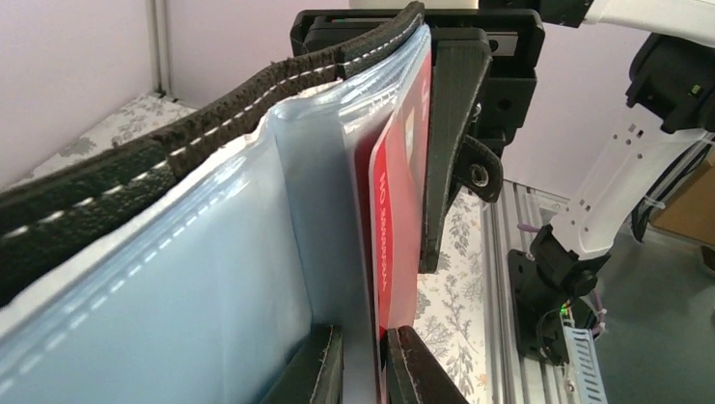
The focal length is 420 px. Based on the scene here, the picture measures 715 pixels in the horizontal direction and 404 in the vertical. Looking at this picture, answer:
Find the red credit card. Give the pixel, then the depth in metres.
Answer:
[395, 218], 0.095 metres

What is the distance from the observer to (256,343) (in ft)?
0.24

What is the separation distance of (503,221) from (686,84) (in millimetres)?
435

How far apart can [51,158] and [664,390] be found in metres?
0.96

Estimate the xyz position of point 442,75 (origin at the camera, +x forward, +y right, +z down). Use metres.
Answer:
(0.146, 0.030, -0.044)

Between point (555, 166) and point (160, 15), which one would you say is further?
point (555, 166)

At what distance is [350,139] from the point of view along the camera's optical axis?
3.00 inches

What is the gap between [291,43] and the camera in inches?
6.79

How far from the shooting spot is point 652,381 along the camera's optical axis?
583mm

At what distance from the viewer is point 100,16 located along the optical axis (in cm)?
65.7

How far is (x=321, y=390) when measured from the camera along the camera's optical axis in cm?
6.8

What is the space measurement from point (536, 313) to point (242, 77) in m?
0.69

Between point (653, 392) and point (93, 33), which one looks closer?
point (653, 392)

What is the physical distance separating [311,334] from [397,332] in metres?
0.02

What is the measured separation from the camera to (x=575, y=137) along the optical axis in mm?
794

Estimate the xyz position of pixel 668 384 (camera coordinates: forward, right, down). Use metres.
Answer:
(0.585, 0.437, 0.257)

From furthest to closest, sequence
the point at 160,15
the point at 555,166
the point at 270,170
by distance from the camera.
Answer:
the point at 555,166 > the point at 160,15 > the point at 270,170

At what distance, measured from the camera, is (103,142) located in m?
0.69
